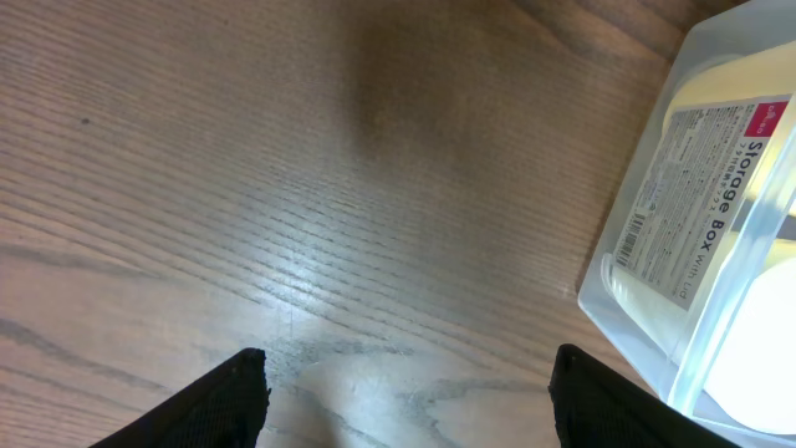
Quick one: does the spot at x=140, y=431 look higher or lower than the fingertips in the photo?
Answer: lower
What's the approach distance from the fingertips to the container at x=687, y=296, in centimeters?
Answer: 5.0 cm
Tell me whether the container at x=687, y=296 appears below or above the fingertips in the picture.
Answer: above
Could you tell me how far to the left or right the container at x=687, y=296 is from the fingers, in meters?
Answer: 0.105 m to the right
